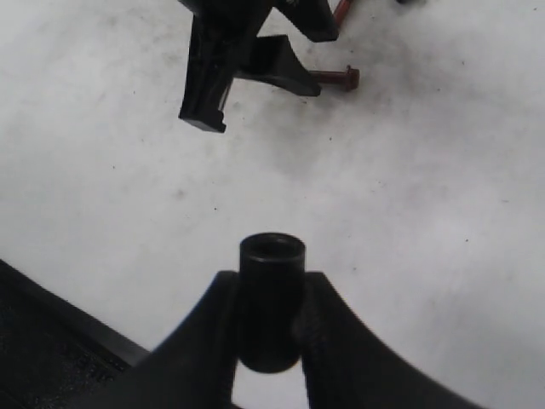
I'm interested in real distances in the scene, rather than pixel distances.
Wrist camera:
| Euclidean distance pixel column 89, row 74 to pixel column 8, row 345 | 0.240 m |
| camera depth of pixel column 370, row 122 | 0.330 m |
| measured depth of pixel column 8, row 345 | 0.341 m |
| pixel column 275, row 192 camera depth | 0.334 m |
